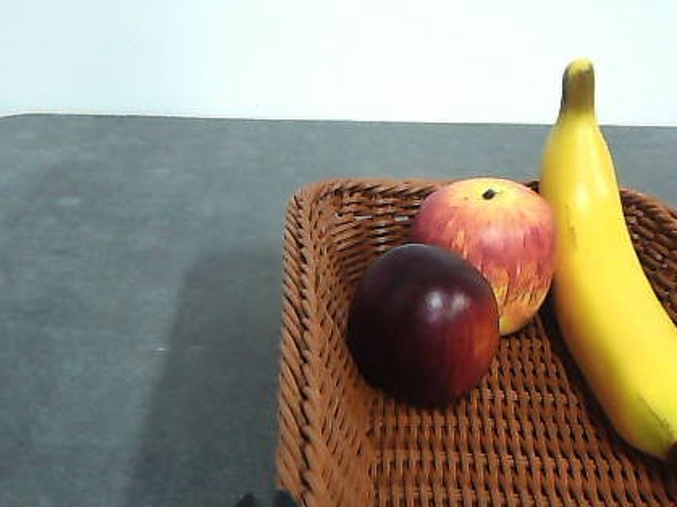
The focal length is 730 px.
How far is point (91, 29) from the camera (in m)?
0.653
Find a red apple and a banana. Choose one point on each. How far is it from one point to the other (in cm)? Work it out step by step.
Red apple: at (490, 220), depth ≈ 33.2 cm
Banana: at (645, 373), depth ≈ 28.3 cm
Offset across the image ≈ 8.0 cm
Depth offset = 33.2 − 28.3 = 4.9 cm
Distance = √(offset across the image² + depth offset²) = √(8.0² + 4.9²) = 9.4 cm
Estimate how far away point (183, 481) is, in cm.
29.2
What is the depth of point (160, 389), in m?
0.342
